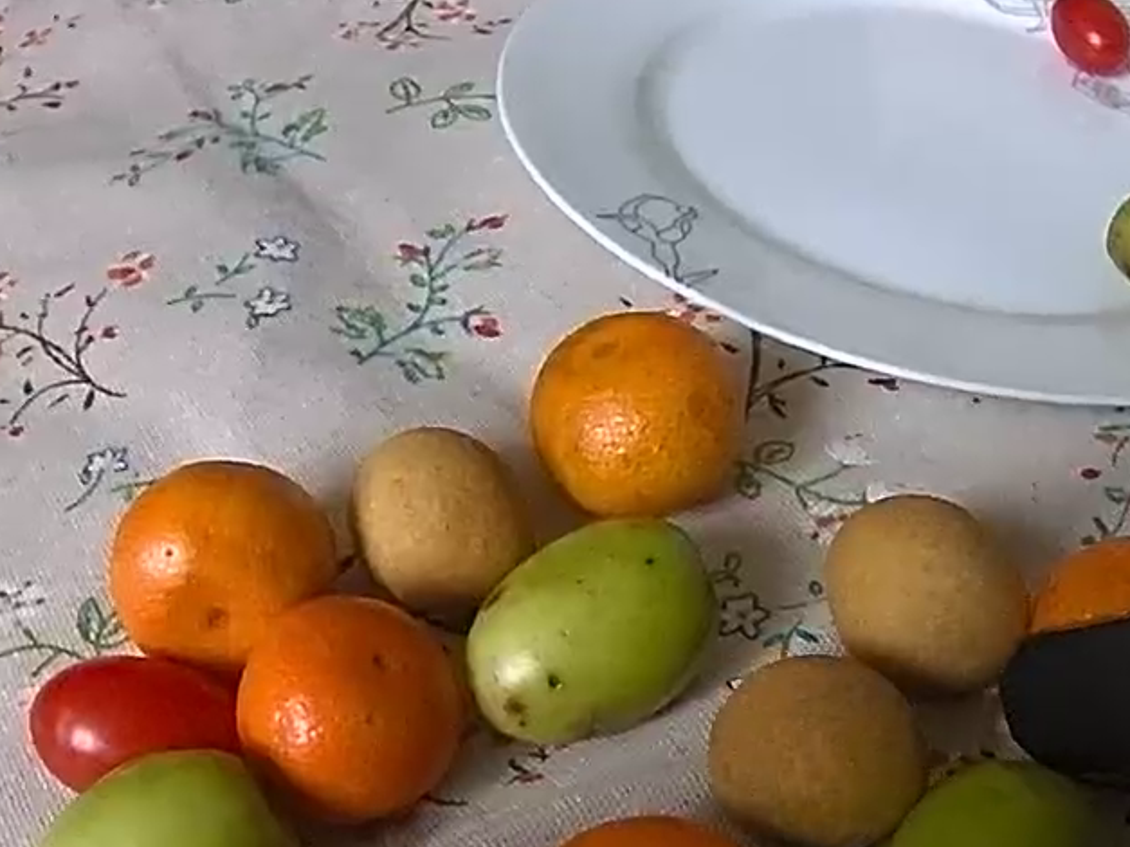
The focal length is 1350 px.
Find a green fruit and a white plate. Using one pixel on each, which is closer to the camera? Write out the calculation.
Green fruit: pixel (601, 628), depth ≈ 17.7 cm
White plate: pixel (822, 123), depth ≈ 29.0 cm
Comparison: 17.7 < 29.0
Closer to the camera: green fruit
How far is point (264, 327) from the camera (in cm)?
24.4
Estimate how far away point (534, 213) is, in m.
0.273
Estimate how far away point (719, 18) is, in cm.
31.7
